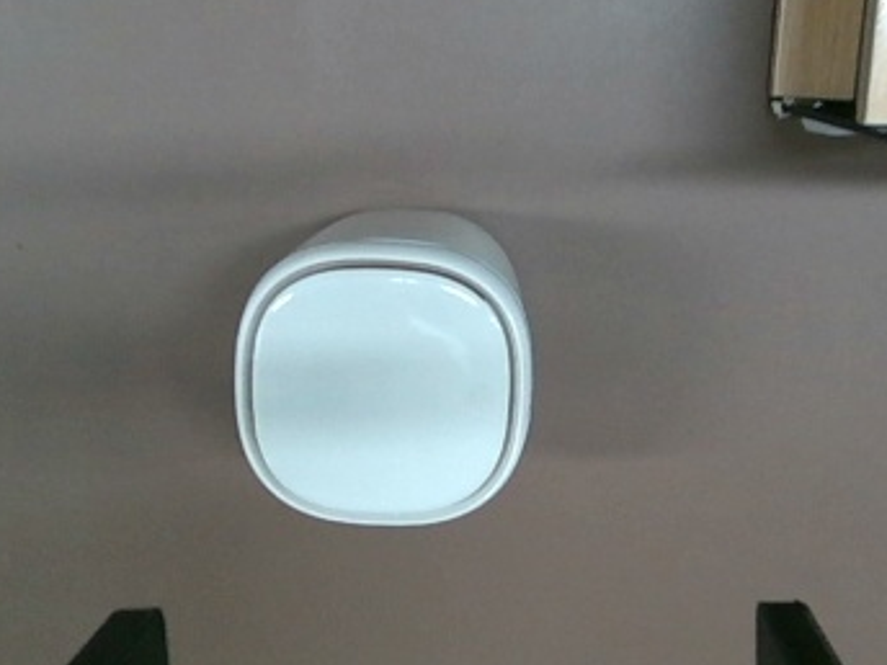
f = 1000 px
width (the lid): 0.119 meters
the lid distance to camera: 0.447 meters
